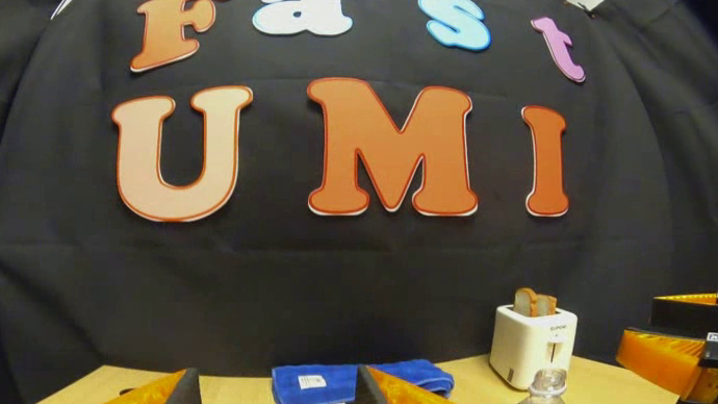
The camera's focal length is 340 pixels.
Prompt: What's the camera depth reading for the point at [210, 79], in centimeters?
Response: approximately 61.6 centimetres

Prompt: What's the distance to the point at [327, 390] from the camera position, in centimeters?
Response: approximately 52.3 centimetres

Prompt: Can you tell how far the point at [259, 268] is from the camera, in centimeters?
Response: approximately 61.8 centimetres

